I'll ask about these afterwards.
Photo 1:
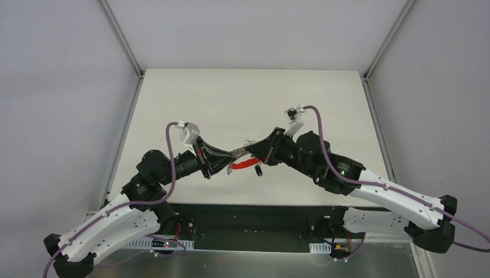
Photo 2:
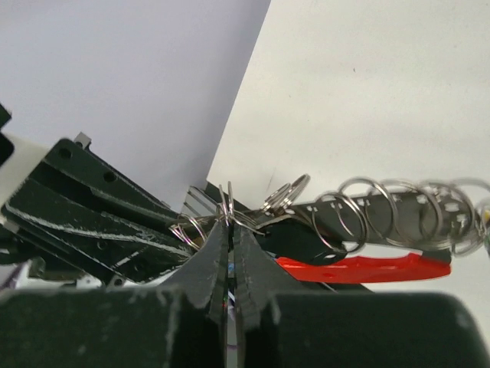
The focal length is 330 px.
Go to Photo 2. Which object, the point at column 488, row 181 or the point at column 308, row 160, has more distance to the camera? point at column 308, row 160
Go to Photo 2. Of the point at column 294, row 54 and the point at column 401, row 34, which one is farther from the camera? point at column 294, row 54
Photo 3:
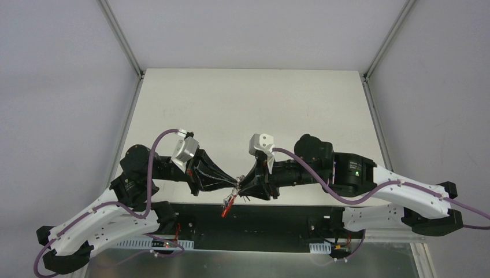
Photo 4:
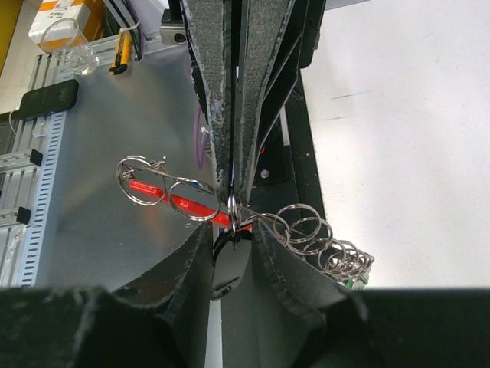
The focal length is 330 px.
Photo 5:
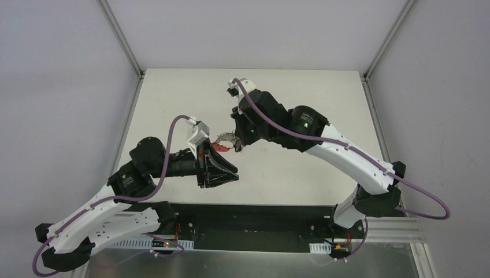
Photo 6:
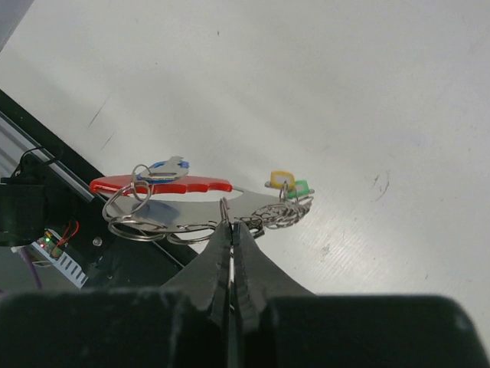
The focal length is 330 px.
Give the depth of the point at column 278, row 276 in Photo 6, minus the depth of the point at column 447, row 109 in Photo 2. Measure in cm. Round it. -30
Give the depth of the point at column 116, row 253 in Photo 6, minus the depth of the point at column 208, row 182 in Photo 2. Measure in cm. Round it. -27
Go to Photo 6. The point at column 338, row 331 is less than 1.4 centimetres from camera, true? No.
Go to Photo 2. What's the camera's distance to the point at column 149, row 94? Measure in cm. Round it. 68
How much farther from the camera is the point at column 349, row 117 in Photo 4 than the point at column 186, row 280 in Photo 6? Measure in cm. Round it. 46
